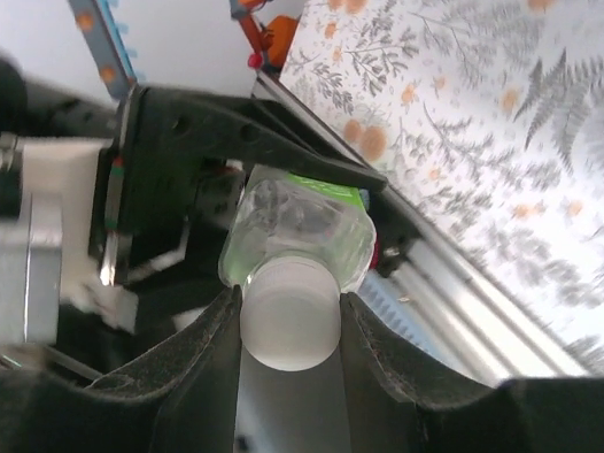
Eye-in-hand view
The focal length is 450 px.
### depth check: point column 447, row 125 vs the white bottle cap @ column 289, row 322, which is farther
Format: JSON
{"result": "point column 447, row 125"}

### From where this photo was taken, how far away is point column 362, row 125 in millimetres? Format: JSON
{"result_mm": 539}

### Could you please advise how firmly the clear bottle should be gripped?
Gently, without crushing it.

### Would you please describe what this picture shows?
A clear bottle with a white cap is held by a black robotic gripper above a surface with a plant pattern, while the camera's own dark fingers reach towards the cap.

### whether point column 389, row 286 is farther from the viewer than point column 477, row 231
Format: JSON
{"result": true}

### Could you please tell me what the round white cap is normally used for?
It is used to close and seal a bottle.

